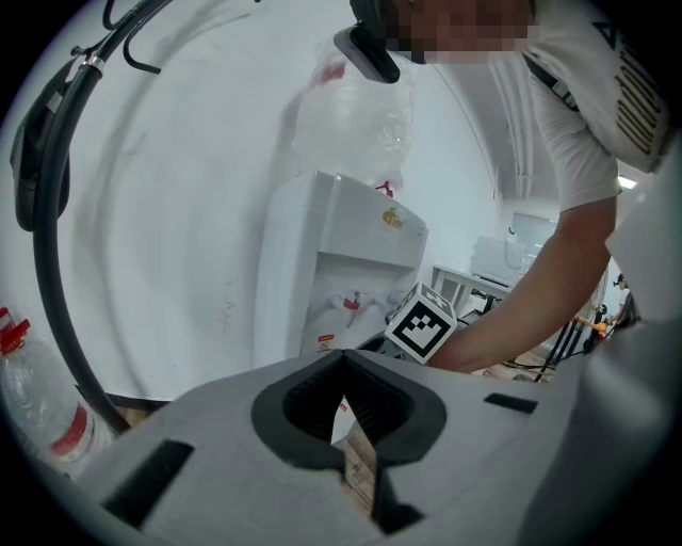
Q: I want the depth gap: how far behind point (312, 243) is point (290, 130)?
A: 16.0 cm.
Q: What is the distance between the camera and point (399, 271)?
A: 33.3 cm.
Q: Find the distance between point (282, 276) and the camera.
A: 22.6 cm.
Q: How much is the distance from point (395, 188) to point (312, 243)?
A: 22.0 cm.
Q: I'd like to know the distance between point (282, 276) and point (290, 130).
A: 42.1 cm.
